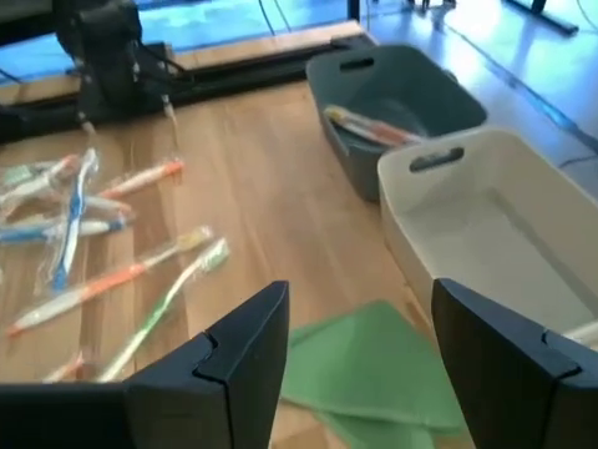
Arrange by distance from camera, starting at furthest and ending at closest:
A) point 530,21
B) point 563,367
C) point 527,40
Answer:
point 530,21 → point 527,40 → point 563,367

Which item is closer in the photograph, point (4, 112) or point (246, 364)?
point (246, 364)

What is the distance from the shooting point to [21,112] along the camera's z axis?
0.559 metres

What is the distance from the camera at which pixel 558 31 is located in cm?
250.5

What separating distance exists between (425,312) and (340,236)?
0.111 meters

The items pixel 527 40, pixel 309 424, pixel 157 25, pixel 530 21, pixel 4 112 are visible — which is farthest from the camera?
pixel 157 25

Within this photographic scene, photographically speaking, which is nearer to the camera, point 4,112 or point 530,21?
point 4,112

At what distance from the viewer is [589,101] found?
6.405ft

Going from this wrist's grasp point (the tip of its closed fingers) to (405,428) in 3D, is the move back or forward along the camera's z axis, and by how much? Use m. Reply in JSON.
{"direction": "forward", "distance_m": 0.141}

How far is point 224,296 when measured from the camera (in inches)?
14.23

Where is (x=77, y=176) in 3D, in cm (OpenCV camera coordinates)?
(-23.6, -5.1, 44.7)

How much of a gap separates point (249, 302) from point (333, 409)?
0.733 feet

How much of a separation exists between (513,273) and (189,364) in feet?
1.141

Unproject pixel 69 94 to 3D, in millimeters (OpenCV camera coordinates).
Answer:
(-334, -190, 610)

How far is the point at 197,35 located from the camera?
2.870 metres

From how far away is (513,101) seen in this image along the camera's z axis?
6.646ft

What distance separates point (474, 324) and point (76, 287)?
38.0 cm

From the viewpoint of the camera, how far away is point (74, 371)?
12.77 inches

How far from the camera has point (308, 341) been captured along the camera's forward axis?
307mm

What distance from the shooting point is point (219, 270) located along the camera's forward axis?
0.382 metres

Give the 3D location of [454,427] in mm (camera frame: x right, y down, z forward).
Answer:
(96, 125, 241)

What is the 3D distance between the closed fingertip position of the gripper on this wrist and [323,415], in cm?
20.9

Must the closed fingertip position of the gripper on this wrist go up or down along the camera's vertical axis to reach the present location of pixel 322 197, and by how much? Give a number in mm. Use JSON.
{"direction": "up", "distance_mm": 47}

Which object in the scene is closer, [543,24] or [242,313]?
[242,313]

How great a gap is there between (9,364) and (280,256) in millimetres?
234

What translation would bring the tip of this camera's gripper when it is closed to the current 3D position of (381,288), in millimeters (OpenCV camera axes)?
(54, 38, 241)

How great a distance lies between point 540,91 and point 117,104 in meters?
2.224
